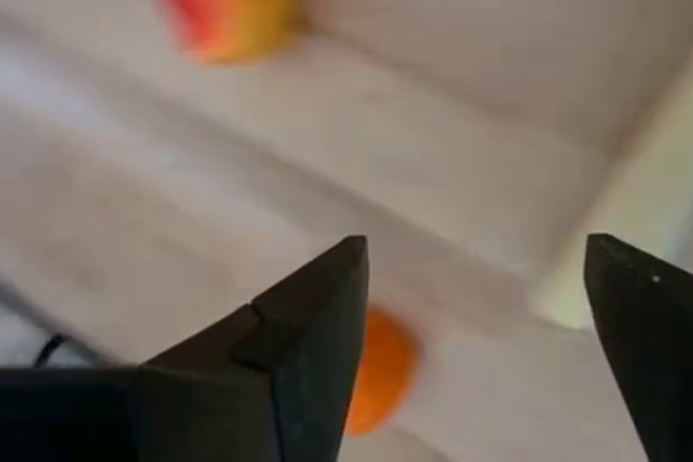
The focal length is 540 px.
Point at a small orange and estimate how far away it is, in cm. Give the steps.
Location: (389, 359)
Opposite edges: (373, 429), (395, 319)
Span in pixels = sqrt((395 - 373)^2 + (429 - 319)^2) = 112 px
Real span: about 3.8 cm
Depth = focal length * real span / span in pixels = 540 * 3.8 / 112 = 18.3 cm
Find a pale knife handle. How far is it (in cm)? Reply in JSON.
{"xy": [667, 174], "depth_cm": 12.1}
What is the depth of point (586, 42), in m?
0.12
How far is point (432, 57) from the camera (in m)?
0.14
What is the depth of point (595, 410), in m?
0.17
